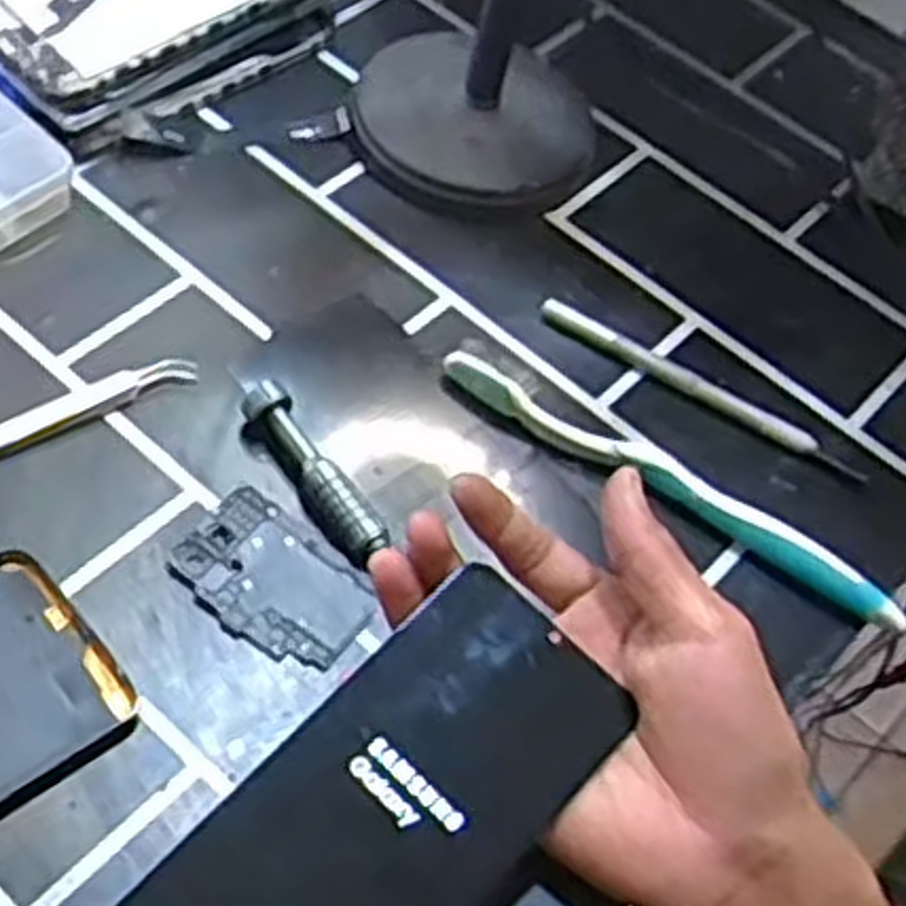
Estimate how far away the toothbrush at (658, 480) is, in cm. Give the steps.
Opposite edges: (445, 356), (905, 621)
Real size parallel to the image plane ≈ 19.5 cm
Size in pixels = sqrt((905 - 445)^2 + (621 - 356)^2) = 531 px
Focal length ≈ 1300 px
Distance = focal length * real size / size in pixels = 1300 * 19.5 / 531 = 47.7 cm
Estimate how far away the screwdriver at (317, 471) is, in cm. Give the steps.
Opposite edges: (244, 386), (375, 553)
Real size parallel to the image plane ≈ 7.5 cm
Size in pixels = sqrt((375 - 244)^2 + (553 - 386)^2) = 212 px
Distance = focal length * real size / size in pixels = 1300 * 7.5 / 212 = 46.0 cm
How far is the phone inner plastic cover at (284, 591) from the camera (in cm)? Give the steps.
Opposite edges: (198, 521), (354, 662)
Real size parallel to the image plane ≈ 7.1 cm
Size in pixels = sqrt((354 - 198)^2 + (662 - 521)^2) = 210 px
Distance = focal length * real size / size in pixels = 1300 * 7.1 / 210 = 44.0 cm
